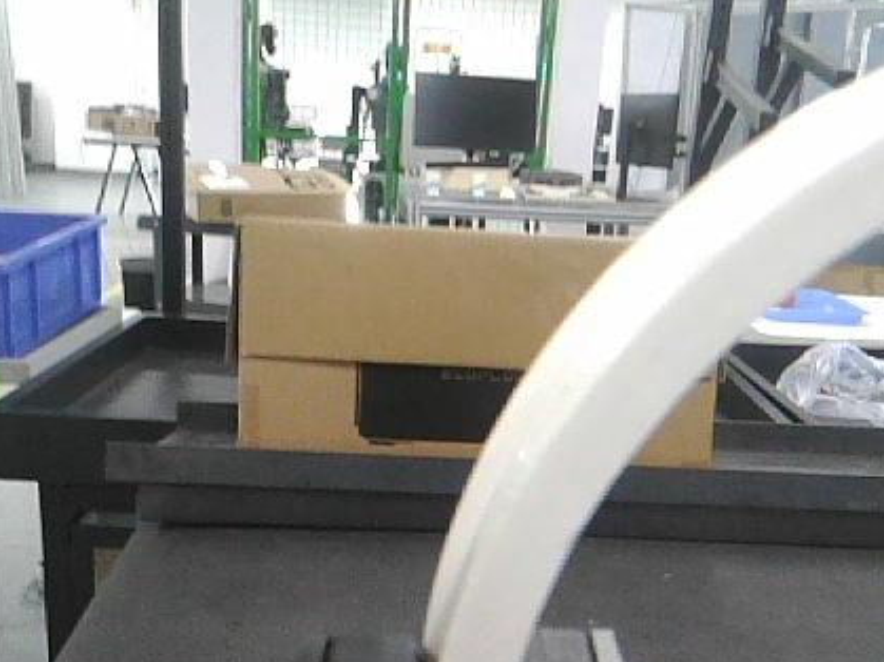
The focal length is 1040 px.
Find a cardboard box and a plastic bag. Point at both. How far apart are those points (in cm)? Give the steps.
Cardboard box: at (389, 340), depth: about 99.0 cm
Plastic bag: at (834, 382), depth: about 182.7 cm
Difference across the image: about 74.2 cm
Depth difference = 182.7 - 99.0 = 83.7 cm
Distance = sqrt(difference across the image^2 + depth difference^2) = sqrt(74.2^2 + 83.7^2) = 111.9 cm
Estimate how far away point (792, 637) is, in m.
0.86
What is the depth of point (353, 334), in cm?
98.7
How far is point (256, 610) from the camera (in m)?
0.86
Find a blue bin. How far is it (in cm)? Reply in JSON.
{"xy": [5, 277], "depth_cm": 153.7}
